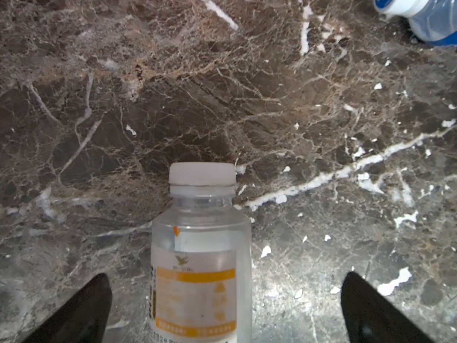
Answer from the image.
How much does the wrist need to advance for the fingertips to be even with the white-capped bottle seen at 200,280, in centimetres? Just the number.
1.7

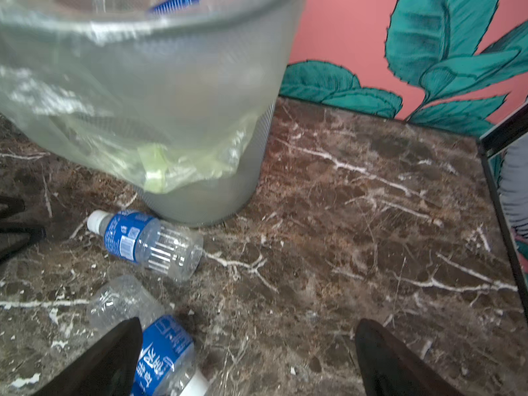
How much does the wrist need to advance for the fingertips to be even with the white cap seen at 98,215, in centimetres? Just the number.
21.5

